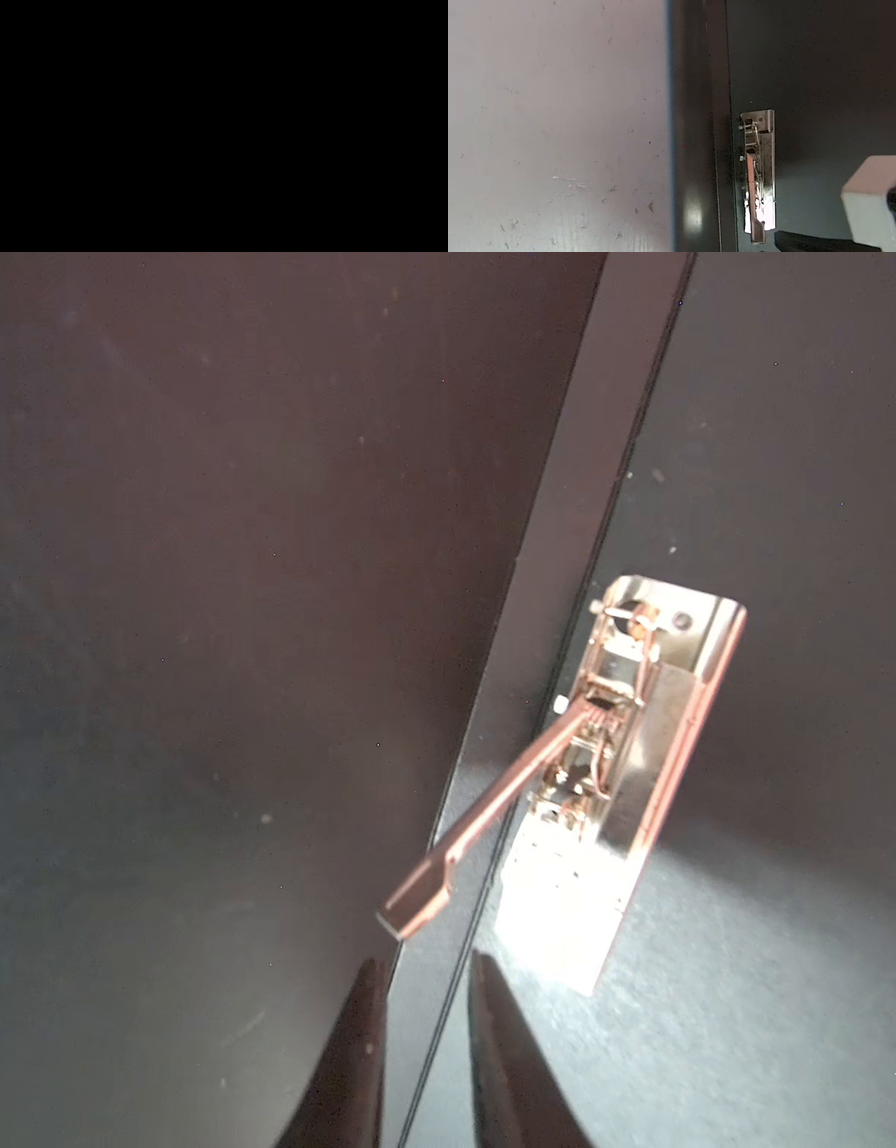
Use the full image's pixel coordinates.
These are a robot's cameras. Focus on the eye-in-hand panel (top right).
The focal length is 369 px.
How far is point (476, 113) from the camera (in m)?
0.267
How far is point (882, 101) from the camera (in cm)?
30.9
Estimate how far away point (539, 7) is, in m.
0.257
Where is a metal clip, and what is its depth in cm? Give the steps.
Location: (759, 173)
Opposite edges: (756, 110), (757, 242)
Span in pixels = sqrt((757 - 756)^2 + (242 - 110)^2) = 132 px
True span ≈ 10.8 cm
Distance = focal length * true span / span in pixels = 369 * 10.8 / 132 = 30.2 cm
